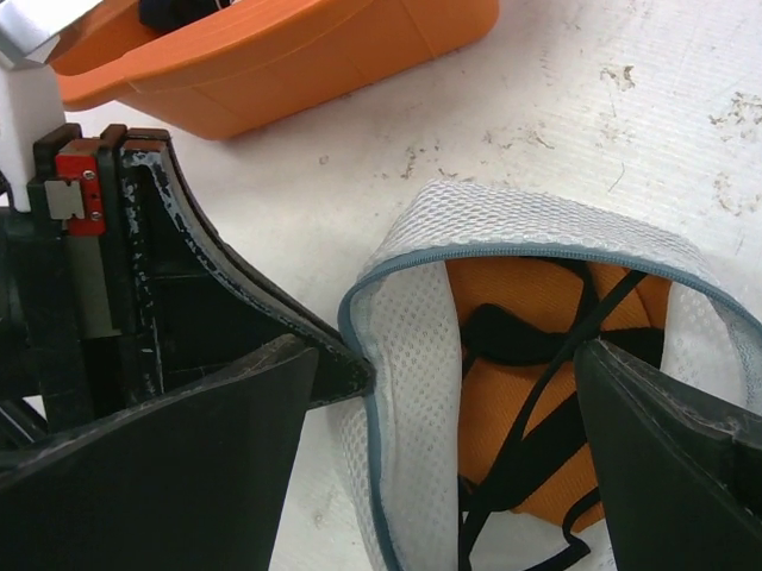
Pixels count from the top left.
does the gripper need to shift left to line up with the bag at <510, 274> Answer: No.
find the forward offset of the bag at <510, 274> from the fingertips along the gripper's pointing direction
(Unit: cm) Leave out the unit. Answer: 7.4
